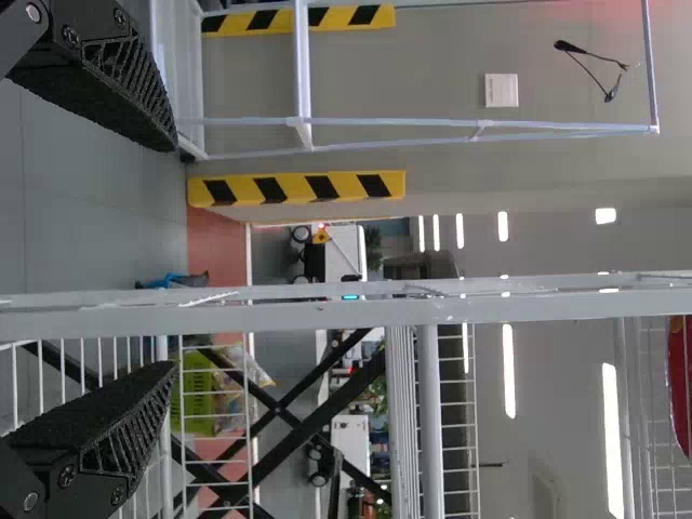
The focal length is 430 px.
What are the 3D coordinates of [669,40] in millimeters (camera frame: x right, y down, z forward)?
(1317, -873, 1709)

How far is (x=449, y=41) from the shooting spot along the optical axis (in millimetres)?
1762

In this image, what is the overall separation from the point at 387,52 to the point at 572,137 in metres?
0.820

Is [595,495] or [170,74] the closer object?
[170,74]

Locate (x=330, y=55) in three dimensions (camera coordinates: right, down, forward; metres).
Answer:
(-0.063, -0.840, 1.777)

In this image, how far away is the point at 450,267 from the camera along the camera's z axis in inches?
41.03

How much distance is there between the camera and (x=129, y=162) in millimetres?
1435

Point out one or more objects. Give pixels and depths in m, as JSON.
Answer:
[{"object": "flat white post", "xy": [520, 311], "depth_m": 0.312}]

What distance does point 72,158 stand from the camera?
1194 mm

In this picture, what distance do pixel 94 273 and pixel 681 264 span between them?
2890 mm

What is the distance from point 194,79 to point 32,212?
90.2cm

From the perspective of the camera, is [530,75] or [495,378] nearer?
[530,75]

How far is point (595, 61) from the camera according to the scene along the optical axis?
1.698 meters

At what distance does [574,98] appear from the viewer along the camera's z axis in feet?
5.557

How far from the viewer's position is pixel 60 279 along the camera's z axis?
1128 mm

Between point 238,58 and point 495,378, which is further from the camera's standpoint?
point 495,378

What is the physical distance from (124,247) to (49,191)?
13.21 inches

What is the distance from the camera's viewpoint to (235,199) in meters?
1.802
